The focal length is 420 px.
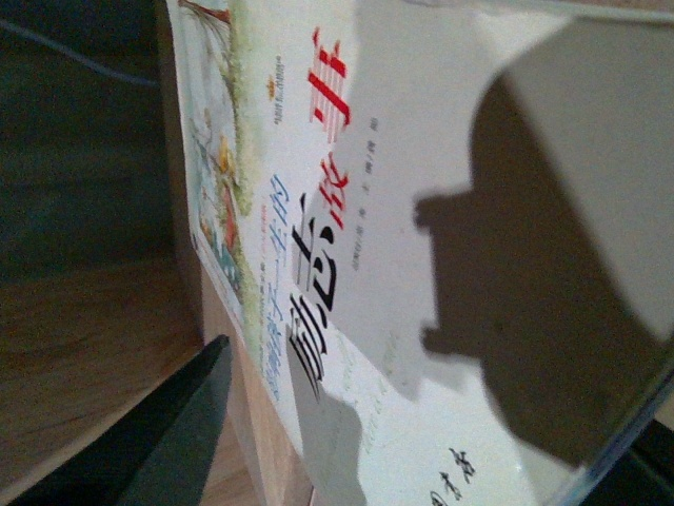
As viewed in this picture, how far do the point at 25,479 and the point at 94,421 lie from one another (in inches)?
1.85

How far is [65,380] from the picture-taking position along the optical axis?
0.321 m

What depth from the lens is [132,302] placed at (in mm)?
401

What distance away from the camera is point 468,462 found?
0.073 metres

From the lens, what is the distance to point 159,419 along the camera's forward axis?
0.072m

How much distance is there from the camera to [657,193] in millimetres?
51

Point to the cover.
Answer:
(421, 211)

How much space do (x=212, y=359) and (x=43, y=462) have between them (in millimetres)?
267

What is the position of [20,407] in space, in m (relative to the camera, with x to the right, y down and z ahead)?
(-0.229, 0.108, 0.300)

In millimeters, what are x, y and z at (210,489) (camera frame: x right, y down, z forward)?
(-81, 147, 264)

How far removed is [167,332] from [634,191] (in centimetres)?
37.9

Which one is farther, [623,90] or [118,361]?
[118,361]

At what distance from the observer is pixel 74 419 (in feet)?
0.968

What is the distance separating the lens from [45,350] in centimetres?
34.4

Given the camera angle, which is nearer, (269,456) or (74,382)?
(269,456)

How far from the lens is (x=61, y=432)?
0.937 ft

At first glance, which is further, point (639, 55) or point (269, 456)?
point (269, 456)

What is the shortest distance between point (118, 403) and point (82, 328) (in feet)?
0.318
